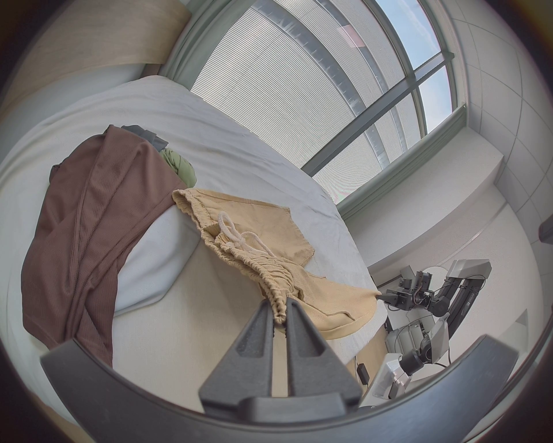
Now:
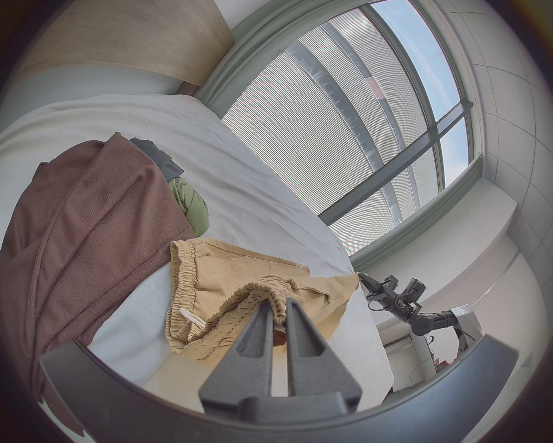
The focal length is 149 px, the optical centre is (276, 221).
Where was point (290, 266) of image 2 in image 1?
[271, 208]
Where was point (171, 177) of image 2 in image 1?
[160, 148]
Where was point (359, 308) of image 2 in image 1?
[346, 246]
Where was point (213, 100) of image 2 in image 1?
[180, 72]
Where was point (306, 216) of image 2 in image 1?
[287, 168]
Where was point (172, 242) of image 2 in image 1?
[174, 191]
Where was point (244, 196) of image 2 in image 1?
[224, 154]
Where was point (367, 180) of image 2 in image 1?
[349, 127]
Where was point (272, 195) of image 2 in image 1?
[252, 150]
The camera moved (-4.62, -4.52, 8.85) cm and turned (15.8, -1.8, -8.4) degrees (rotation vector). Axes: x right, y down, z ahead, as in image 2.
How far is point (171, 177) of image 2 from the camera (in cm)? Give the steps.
Match in image 1: (160, 148)
Lens distortion: too large to triangulate
Depth ≈ 24.6 cm
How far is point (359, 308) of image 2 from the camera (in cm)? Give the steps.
Match in image 1: (346, 246)
Lens distortion: too large to triangulate
Depth ≈ 79.4 cm
